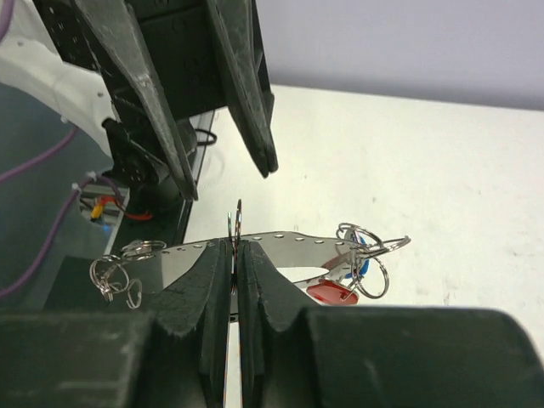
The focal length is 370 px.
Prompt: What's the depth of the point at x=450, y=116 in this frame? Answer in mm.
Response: 633

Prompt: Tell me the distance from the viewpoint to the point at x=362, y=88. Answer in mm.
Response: 668

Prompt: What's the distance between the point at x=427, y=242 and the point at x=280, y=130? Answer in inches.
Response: 10.4

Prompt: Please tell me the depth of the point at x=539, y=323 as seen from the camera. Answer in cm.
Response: 43.7

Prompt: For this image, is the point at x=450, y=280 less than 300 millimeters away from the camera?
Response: no

